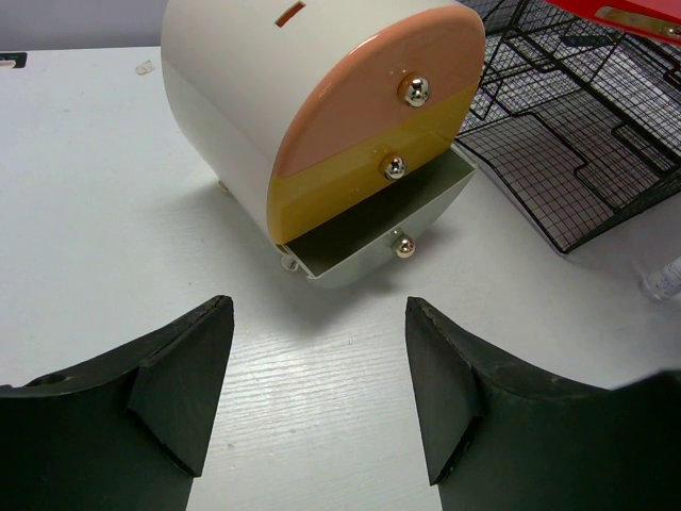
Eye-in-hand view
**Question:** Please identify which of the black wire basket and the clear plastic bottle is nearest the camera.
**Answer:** It's the clear plastic bottle.

